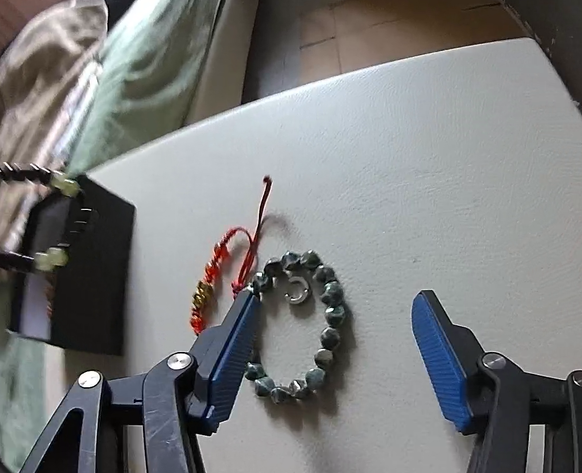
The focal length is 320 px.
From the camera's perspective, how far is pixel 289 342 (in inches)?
5.74

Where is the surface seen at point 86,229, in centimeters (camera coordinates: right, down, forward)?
(-13.8, -0.3, 18.6)

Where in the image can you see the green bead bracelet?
(300, 328)

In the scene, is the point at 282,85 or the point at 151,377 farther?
the point at 282,85

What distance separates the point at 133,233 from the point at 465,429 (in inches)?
9.22

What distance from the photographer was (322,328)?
14.1cm

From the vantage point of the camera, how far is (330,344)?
0.436 feet

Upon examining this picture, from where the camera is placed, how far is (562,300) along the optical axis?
94 millimetres

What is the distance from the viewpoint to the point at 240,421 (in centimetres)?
14.3

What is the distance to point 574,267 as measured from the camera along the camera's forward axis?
9.5 cm

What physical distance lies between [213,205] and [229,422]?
4.92 inches

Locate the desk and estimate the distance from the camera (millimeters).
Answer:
(487, 170), 127 millimeters

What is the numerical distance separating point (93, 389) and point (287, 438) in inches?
3.81

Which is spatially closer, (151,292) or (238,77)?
(151,292)

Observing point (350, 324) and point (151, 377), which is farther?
point (350, 324)

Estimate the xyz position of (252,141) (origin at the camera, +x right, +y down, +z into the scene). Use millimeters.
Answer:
(-25, -60, 199)

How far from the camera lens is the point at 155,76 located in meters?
0.476

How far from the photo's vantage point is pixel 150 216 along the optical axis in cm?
22.1

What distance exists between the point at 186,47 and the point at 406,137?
0.605 m
